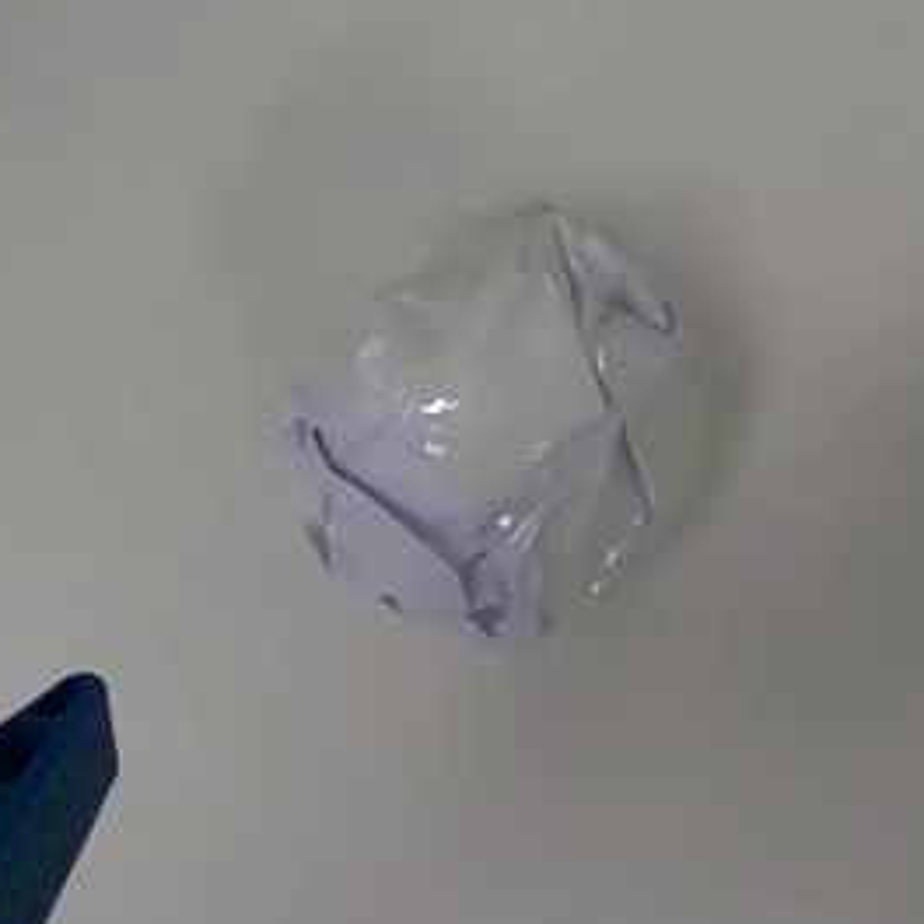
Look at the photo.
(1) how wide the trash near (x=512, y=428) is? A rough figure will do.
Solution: 7 cm
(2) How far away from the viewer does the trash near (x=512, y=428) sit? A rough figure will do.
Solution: 24 cm
